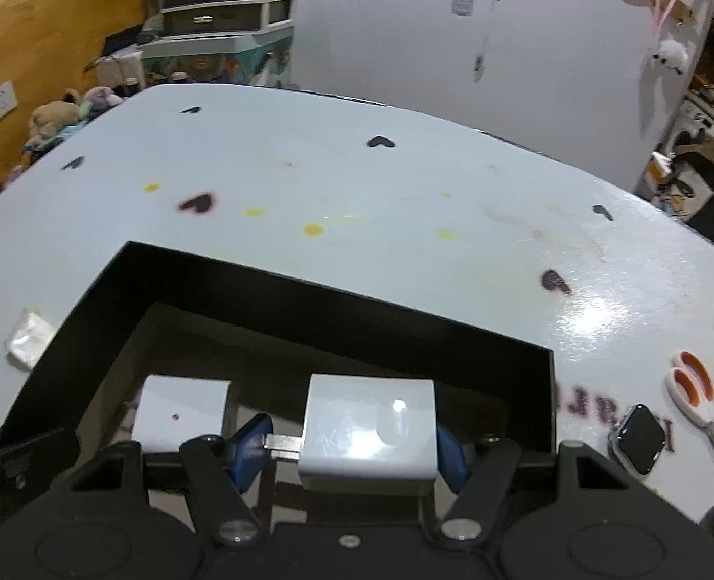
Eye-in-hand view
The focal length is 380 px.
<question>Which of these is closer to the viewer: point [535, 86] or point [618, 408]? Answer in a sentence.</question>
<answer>Of point [535, 86] and point [618, 408], the lower depth value goes to point [618, 408].</answer>
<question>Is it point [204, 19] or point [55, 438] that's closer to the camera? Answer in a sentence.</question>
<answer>Comparing point [204, 19] with point [55, 438], the nearer to the camera is point [55, 438].</answer>
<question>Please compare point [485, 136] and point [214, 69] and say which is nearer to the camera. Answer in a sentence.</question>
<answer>Of point [485, 136] and point [214, 69], nearest the camera position is point [485, 136].</answer>
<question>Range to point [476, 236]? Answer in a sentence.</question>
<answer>Looking through the camera, point [476, 236] is about 29 centimetres away.</answer>
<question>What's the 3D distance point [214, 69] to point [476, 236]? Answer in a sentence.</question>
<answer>distance from point [214, 69] to point [476, 236] is roughly 85 centimetres</answer>
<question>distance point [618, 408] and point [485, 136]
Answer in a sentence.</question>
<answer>The direct distance between point [618, 408] and point [485, 136] works out to 36 centimetres.</answer>
